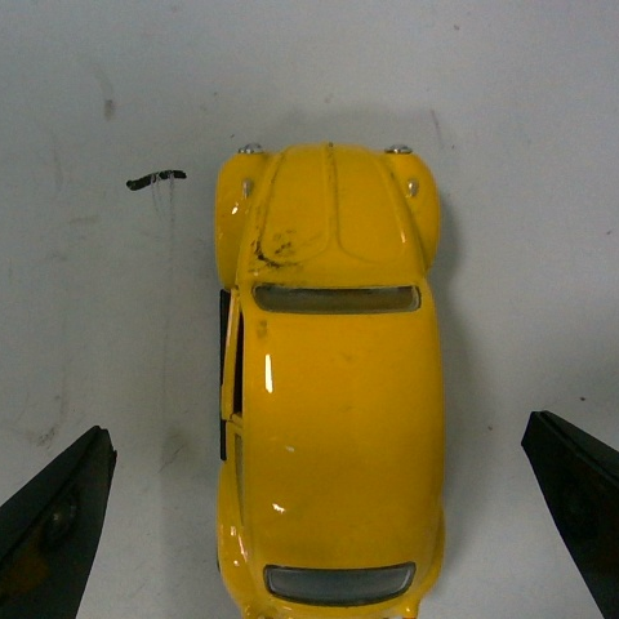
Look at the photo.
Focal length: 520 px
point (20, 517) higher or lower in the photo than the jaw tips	lower
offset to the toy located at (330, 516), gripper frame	0 cm to the right / 0 cm down / 2 cm back
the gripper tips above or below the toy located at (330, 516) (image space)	above
